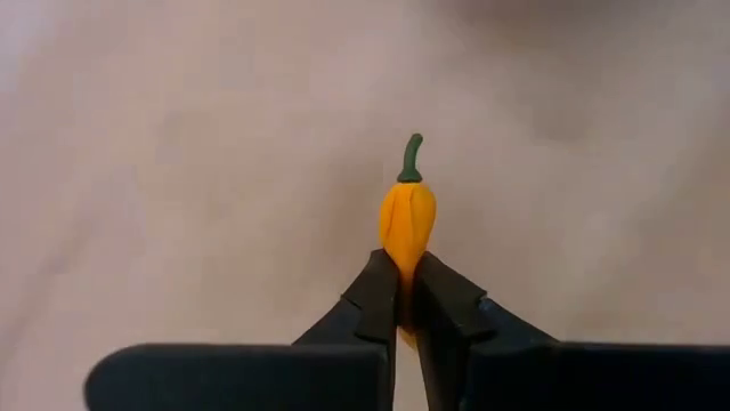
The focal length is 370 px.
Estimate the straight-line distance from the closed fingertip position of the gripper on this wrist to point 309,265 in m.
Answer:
0.050

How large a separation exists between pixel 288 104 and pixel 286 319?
0.085m

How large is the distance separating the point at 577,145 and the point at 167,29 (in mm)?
165

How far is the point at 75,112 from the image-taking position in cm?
14.1

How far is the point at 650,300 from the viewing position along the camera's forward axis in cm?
15.1

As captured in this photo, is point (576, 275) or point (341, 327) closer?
point (341, 327)

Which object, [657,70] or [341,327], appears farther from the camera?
[657,70]

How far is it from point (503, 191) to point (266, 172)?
0.306 feet

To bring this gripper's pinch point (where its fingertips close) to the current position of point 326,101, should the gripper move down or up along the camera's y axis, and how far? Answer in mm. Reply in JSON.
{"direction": "up", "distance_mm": 61}

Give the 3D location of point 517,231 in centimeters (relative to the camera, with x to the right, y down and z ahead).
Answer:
(6.0, 0.9, 14.7)

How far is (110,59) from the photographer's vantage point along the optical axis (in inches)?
5.49

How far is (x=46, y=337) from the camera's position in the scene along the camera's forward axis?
148 millimetres

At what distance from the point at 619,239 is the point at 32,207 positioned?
0.768 feet

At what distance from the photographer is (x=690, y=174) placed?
147 millimetres

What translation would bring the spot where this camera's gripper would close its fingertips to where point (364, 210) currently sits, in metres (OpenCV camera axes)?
(-0.012, -0.018, 0.036)

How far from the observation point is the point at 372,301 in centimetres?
7.3

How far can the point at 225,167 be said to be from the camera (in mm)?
144

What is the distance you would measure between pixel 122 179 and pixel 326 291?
91 millimetres

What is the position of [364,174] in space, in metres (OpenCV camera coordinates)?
(-0.001, -0.014, 0.145)

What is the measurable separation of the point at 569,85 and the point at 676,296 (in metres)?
0.098

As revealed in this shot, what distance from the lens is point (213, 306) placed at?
0.148 m

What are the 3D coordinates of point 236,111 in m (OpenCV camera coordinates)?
(-0.050, -0.038, 0.142)

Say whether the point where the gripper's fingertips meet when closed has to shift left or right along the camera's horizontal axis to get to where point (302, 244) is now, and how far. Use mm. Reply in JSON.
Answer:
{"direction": "left", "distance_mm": 36}

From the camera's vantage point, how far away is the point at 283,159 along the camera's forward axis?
0.144 metres
